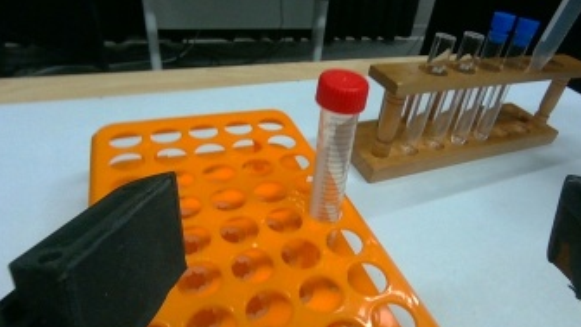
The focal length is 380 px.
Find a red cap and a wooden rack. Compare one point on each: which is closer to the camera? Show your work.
Red cap: at (341, 94), depth ≈ 15.0 cm
Wooden rack: at (523, 132), depth ≈ 38.7 cm
Compare the depths: 15.0 < 38.7
Closer to the camera: red cap
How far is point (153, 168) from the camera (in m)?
0.205
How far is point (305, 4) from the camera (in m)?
1.787
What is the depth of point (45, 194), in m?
0.242
